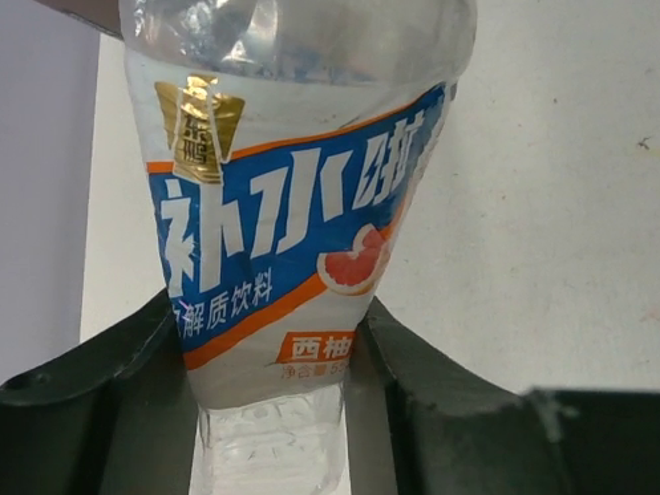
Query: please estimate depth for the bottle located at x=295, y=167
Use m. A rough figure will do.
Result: 0.09 m.
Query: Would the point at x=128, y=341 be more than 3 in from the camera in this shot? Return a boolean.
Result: True
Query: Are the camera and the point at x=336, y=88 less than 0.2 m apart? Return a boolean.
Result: True
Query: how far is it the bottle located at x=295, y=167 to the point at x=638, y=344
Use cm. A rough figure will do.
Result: Close to 29 cm.
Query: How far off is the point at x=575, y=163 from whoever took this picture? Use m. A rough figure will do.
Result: It's 0.34 m away.
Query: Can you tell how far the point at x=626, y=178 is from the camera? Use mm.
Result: Approximately 321 mm.
